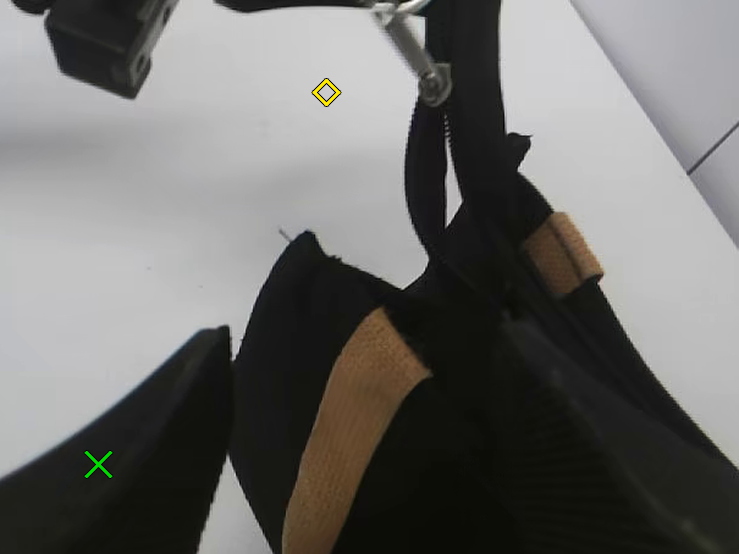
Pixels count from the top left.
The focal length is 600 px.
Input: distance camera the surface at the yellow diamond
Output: approximately 461 millimeters
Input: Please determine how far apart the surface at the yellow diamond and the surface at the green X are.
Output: approximately 421 millimeters
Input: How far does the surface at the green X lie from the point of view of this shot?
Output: approximately 74 millimeters
